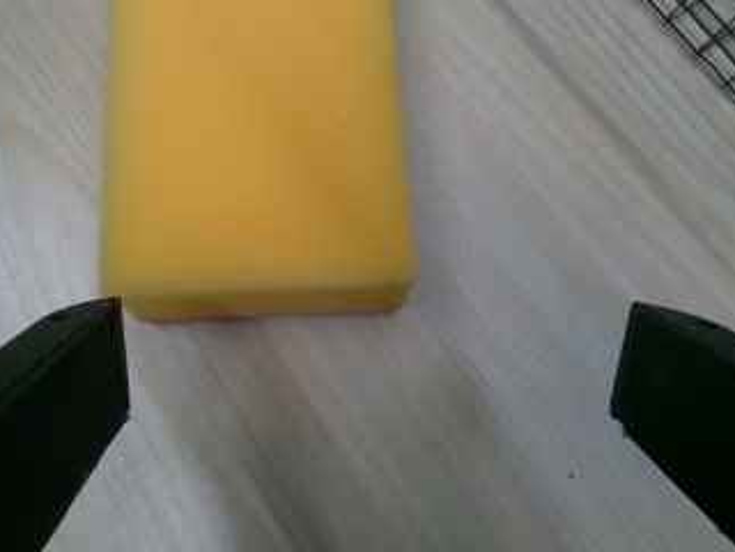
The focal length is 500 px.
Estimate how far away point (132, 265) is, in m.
0.109
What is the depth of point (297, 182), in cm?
11.1
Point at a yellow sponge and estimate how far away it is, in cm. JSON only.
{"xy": [256, 210], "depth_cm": 11.0}
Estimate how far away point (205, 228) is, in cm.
11.0
